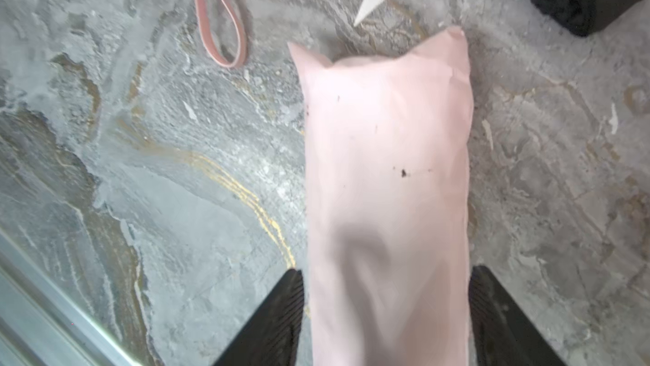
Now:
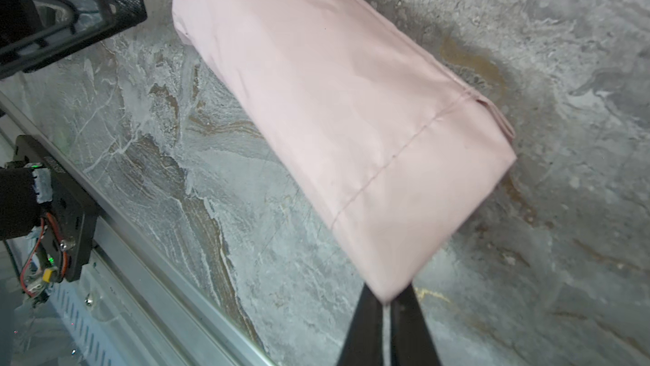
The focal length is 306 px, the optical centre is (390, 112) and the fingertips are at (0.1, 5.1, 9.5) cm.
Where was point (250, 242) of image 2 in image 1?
[180, 284]
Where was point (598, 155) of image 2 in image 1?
[526, 303]
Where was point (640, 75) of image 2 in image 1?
[568, 257]
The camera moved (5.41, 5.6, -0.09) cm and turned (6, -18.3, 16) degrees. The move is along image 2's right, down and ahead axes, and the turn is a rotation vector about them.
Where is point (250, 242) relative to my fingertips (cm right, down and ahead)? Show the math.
In image 1: (180, 284)
Lens distortion: small
Without the rotation = (180, 284) rotated by (-6, 18.3, -16) degrees = (344, 340)
Disparity in y = 340 - 242 = 98 px
Pixels from centre = 340 - 112 = 228 px
Depth = (focal length * move down - pixels from centre * move ahead) / disparity = (306 * 5.6 - 228 * (-0.09)) / 98 = (1713.6 - (-20.52)) / 98 = 1734.12 / 98 = 17.7 cm
Right of the camera: about -8.1 cm
Down from the camera: about 7.0 cm
Offset = (right, down, depth) - fingertips = (-8.1, 7.0, 17.7) - (0.1, 5.1, 9.5) = (-8.2, 1.9, 8.2) cm
If I closed now, would that point be between the fingertips? no
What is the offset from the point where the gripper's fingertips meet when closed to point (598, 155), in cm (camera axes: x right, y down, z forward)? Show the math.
In image 1: (526, 303)
Lens distortion: small, but non-square pixels can throw off triangulation
Estimated depth: about 10.5 cm
Right of the camera = (x - centre x) * depth / focal length = (598 - 390) * 10.5 / 306 = 7.1 cm
Down from the camera = (y - centre y) * depth / focal length = (155 - 112) * 10.5 / 306 = 1.5 cm
Offset = (right, down, depth) - fingertips = (7.1, 1.5, 10.5) - (0.1, 5.1, 9.5) = (7.0, -3.6, 1.0) cm
If I closed now, would that point be between the fingertips? no
